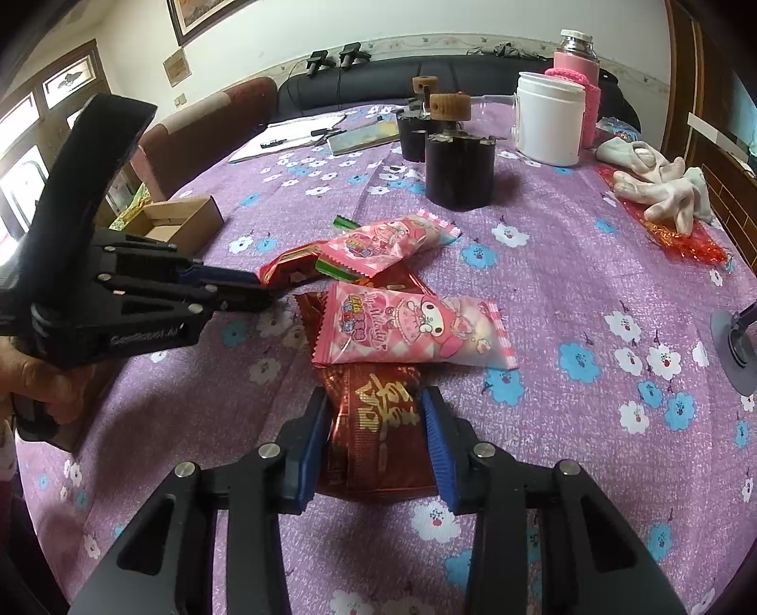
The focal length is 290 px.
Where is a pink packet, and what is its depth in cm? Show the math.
Pixel: (374, 325)
Opposite edges: (414, 363), (416, 294)
Size in pixels = √((416 − 414)² + (363 − 294)²) = 69 px
Physical size ≈ 3.1 cm
Distance = focal length × physical size / size in pixels = 290 × 3.1 / 69 = 13.0 cm
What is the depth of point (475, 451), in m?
0.074
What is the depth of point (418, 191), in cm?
23.8
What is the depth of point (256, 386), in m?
0.151
